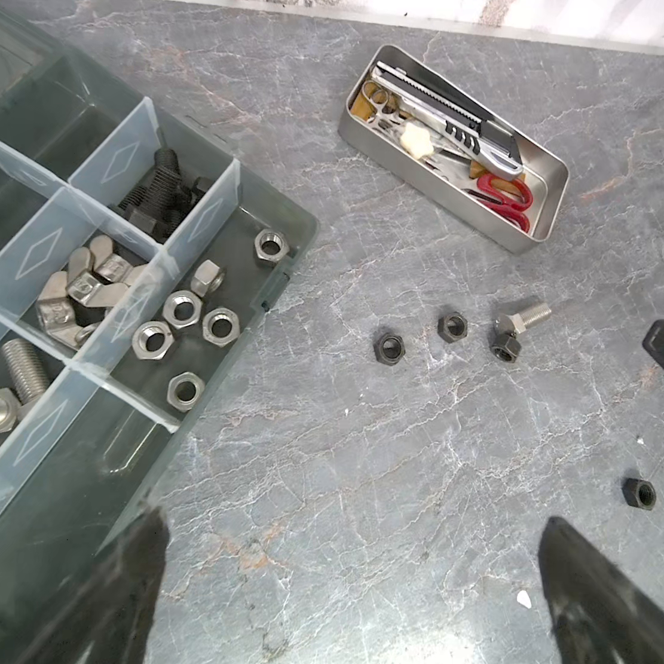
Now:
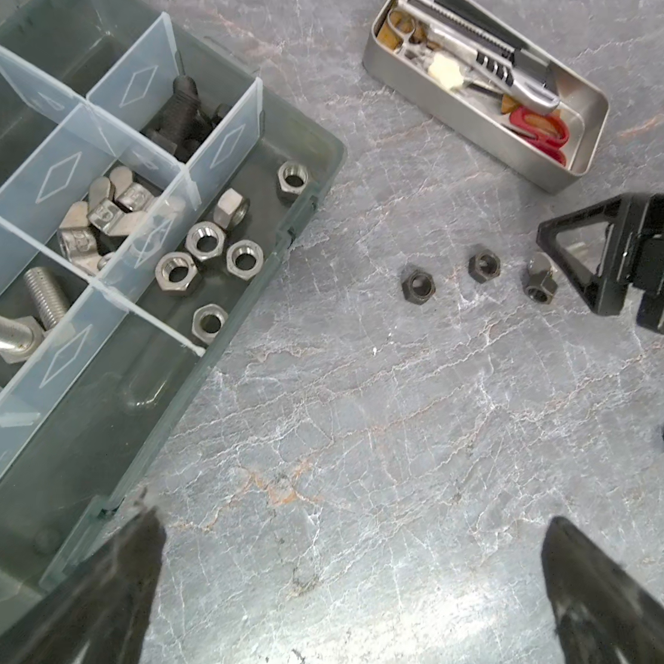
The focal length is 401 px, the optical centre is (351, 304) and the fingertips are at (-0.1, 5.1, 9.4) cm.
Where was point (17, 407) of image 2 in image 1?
out of view
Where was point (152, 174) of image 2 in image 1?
[131, 245]
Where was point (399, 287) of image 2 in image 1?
[371, 348]
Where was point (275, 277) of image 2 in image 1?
[251, 341]
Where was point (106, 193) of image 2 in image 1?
[85, 264]
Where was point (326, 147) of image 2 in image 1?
[301, 219]
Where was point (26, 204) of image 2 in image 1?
[6, 281]
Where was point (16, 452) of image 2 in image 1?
out of view
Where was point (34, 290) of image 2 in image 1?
[11, 362]
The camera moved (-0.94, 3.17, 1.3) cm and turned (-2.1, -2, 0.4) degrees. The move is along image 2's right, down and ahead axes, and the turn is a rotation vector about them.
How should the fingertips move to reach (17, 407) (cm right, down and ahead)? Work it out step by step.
Match in image 1: out of view, so can't triangulate
Estimated depth ~ 19.4 cm
Right of the camera ~ -16.3 cm
Down from the camera ~ 4.6 cm
From the fingertips = (right, down, depth) - fingertips = (-16.3, 4.6, 19.4) - (-0.1, 5.1, 9.4) = (-16.2, -0.5, 10.0) cm
Between the fingers? no
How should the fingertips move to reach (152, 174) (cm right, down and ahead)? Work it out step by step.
Match in image 1: (131, 245)
Lens distortion: small, but non-square pixels can throw off triangulation
Estimated depth ~ 25.2 cm
Right of the camera ~ -12.6 cm
Down from the camera ~ -7.7 cm
From the fingertips = (right, down, depth) - fingertips = (-12.6, -7.7, 25.2) - (-0.1, 5.1, 9.4) = (-12.5, -12.8, 15.8) cm
Between the fingers? no
